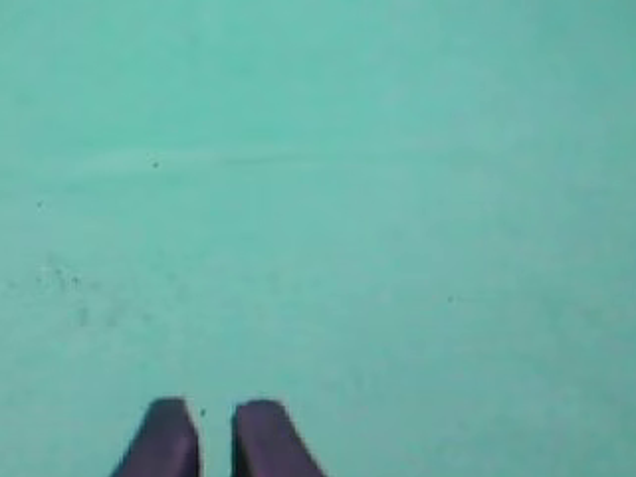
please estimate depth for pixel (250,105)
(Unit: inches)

17

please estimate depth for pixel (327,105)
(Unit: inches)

16

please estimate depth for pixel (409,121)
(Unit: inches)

16

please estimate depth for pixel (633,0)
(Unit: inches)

18

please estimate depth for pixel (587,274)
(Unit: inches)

13

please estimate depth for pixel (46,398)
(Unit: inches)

12

